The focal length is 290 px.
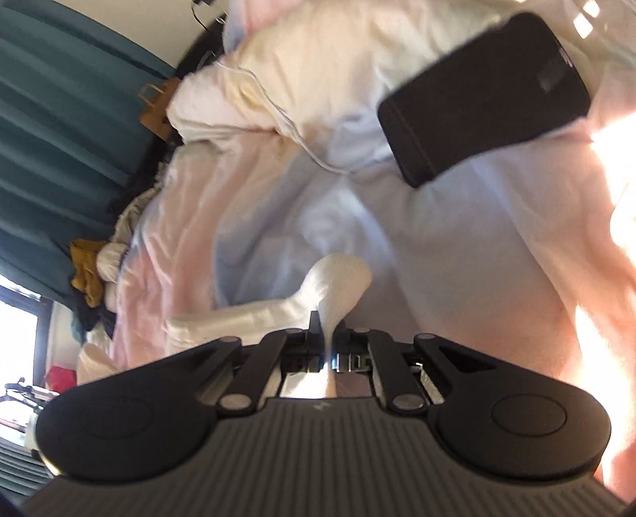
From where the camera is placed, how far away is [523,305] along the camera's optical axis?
0.391ft

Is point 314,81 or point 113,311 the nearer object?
point 314,81

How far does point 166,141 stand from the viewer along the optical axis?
51.25 inches

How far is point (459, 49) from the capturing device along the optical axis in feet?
0.461

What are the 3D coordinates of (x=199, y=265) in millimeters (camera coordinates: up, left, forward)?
(-24, 140, 314)

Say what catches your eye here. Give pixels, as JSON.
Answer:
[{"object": "thin white cable", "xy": [294, 131]}]

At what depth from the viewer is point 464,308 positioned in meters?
0.140

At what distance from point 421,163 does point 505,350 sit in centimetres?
12.9

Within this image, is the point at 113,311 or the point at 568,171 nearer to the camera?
the point at 568,171

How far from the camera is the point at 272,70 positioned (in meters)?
0.272

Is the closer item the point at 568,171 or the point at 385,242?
the point at 568,171

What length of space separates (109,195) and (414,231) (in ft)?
5.279

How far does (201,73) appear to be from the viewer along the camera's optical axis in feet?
1.381

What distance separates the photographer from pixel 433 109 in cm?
17.0

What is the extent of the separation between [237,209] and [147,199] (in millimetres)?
927

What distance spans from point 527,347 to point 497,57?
0.160 meters

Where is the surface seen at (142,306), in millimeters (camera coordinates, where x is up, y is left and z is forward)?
(-99, 286, 398)

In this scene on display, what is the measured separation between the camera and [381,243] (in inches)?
7.56
